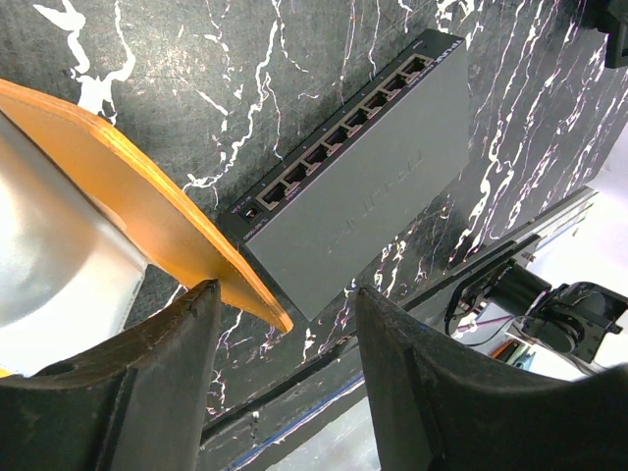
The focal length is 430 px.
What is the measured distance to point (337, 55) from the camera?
20.7 centimetres

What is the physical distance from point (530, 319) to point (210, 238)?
1.711 ft

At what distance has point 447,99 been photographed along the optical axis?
0.798 ft

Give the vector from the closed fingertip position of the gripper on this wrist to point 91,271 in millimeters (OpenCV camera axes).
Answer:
(-75, -5, 9)

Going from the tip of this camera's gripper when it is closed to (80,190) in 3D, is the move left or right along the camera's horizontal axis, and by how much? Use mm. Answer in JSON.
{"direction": "left", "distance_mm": 71}

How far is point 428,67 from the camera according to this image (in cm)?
22.2

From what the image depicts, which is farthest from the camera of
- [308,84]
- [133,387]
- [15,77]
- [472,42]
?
[472,42]

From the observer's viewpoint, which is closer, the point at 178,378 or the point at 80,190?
the point at 178,378

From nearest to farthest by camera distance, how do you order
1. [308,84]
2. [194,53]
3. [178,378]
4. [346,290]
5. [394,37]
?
1. [178,378]
2. [194,53]
3. [308,84]
4. [394,37]
5. [346,290]

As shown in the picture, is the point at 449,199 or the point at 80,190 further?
the point at 449,199

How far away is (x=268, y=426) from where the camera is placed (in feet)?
1.27

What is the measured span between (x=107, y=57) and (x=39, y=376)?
11.4cm

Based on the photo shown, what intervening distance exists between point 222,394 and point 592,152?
58.4 centimetres

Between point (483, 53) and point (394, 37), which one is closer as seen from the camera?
point (394, 37)

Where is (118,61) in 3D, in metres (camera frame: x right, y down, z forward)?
(-0.067, -0.060, 0.142)

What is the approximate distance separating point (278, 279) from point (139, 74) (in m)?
0.12

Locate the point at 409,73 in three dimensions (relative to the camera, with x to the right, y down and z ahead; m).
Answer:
(0.052, -0.089, 0.235)

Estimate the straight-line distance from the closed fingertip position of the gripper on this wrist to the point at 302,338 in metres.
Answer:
0.20

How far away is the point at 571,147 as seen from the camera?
530 millimetres

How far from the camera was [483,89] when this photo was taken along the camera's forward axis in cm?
31.5

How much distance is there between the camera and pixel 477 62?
29.1cm

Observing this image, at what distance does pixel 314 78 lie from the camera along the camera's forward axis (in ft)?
0.67

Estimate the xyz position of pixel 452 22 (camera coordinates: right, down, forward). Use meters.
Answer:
(0.081, -0.124, 0.251)

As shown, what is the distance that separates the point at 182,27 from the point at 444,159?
184 millimetres

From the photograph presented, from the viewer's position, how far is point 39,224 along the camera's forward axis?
5.46 inches

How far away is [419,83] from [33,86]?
0.17 m

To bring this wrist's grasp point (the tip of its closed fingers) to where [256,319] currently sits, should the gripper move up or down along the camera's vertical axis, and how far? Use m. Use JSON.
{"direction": "down", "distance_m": 0.037}
